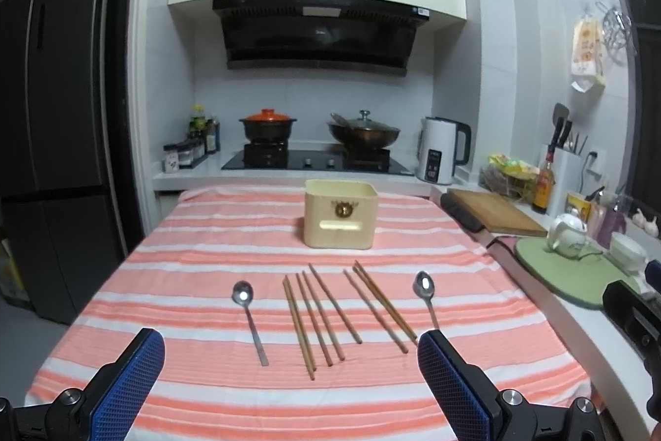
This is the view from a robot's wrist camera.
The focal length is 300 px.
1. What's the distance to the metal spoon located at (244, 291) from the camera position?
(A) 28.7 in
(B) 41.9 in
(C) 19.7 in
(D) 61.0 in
C
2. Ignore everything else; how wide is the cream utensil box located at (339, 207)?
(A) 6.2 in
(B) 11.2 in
A
